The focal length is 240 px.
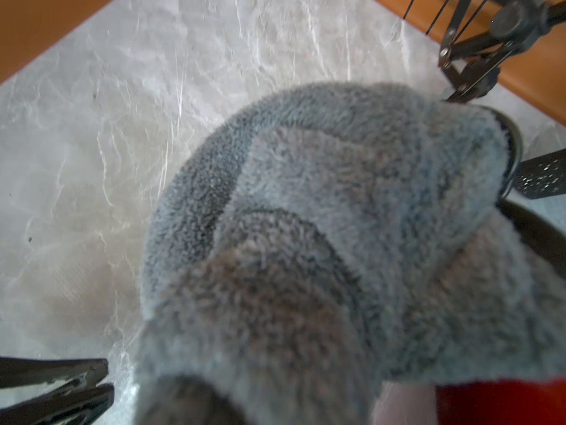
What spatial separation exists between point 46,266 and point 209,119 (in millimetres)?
214

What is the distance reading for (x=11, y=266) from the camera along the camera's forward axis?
23.4cm

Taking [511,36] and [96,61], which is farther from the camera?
[96,61]

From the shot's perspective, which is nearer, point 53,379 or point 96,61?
point 53,379

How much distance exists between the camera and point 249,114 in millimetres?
68

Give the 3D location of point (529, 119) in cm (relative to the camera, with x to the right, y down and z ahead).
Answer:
(28.8, -10.2, 27.7)

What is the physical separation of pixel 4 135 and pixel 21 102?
41 millimetres

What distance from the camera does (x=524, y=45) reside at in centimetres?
19.5

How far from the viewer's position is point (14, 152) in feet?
0.856

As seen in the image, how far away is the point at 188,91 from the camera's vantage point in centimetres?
28.1

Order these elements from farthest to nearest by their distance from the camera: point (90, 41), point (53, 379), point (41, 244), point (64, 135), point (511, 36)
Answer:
1. point (90, 41)
2. point (64, 135)
3. point (41, 244)
4. point (511, 36)
5. point (53, 379)

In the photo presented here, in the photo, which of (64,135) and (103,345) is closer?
(103,345)

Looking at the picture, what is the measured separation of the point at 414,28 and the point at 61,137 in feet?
1.468

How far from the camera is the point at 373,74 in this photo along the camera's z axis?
11.39 inches

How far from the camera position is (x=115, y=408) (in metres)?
0.209

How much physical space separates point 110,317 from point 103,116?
0.206 metres

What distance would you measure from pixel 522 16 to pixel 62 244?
0.451 m

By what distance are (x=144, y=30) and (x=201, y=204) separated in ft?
1.155

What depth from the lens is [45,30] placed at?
0.949ft

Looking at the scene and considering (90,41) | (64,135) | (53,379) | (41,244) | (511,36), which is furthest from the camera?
(90,41)

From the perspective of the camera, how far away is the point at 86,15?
0.303 metres

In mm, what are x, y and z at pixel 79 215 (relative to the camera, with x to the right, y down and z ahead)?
(-211, 3, 246)

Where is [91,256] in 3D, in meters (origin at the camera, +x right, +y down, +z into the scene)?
(-0.191, 0.040, 0.237)
